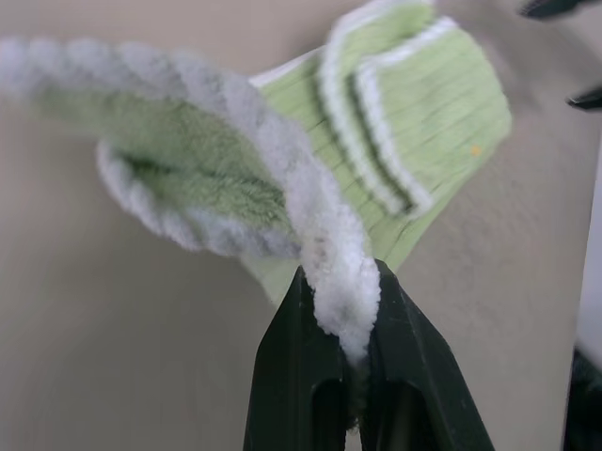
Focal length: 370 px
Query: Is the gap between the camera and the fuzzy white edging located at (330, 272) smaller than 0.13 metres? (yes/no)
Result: Yes.
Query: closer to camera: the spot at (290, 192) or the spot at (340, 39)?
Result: The spot at (290, 192).
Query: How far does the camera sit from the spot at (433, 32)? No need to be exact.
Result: 0.22 metres.
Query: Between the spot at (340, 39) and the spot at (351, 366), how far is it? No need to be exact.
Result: 0.17 metres.
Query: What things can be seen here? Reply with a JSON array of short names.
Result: ["green cloth with fuzzy white edging", "black gripper jaws", "plain greyish-brown surface", "dark pointed tips at the upper right"]
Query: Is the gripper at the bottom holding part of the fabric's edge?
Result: Yes, it is
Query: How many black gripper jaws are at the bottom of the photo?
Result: Two
